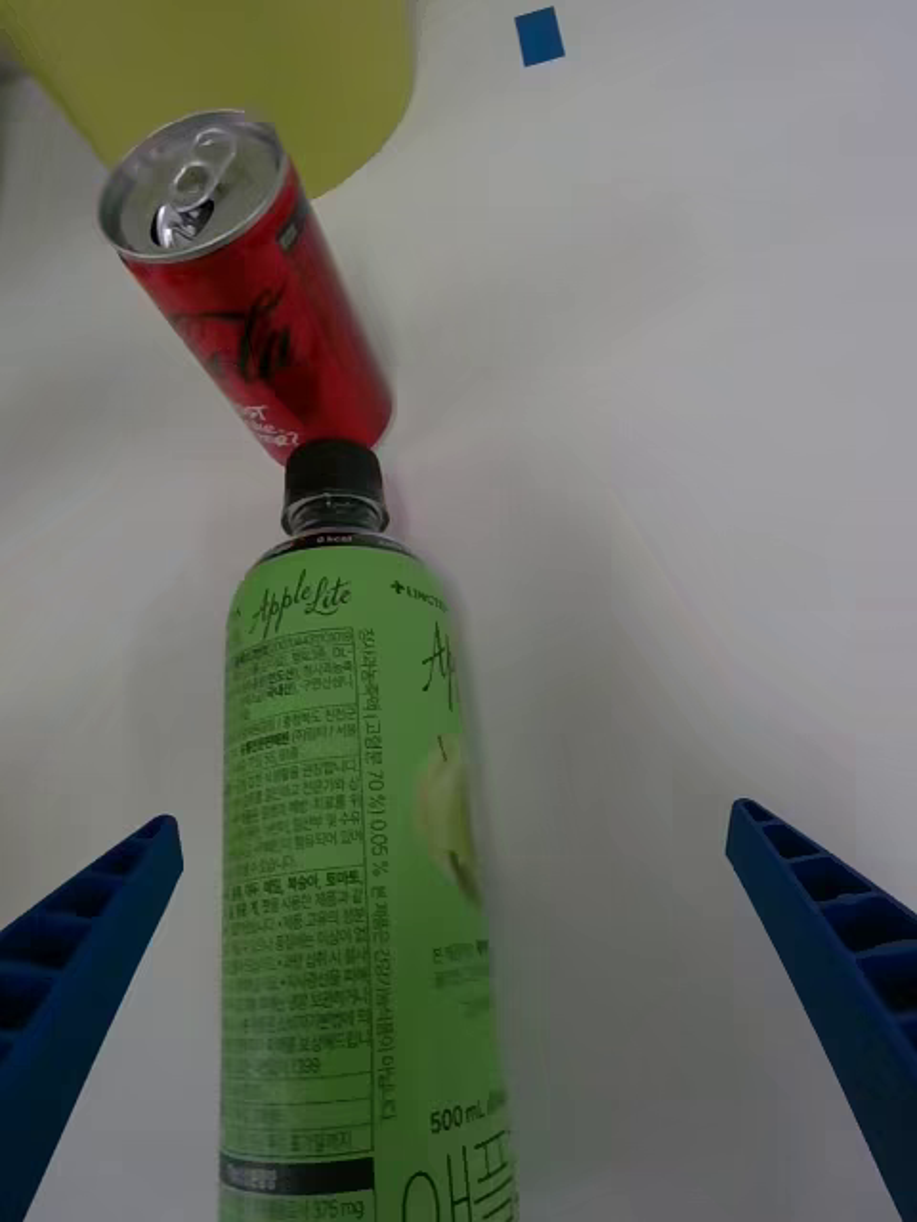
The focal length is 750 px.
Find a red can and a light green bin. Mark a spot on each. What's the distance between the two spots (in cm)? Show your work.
Red can: pixel (251, 287), depth ~ 19.5 cm
Light green bin: pixel (251, 69), depth ~ 27.8 cm
Difference in the image plane ~ 12.1 cm
Depth difference = 27.8 - 19.5 = 8.3 cm
Total distance = sqrt(difference in the image plane**2 + depth difference**2) = sqrt(12.1**2 + 8.3**2) = 14.7 cm
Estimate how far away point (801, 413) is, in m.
0.248
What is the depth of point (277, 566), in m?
0.194
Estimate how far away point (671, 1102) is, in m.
0.185
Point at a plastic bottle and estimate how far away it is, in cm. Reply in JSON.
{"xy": [354, 860], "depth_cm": 16.1}
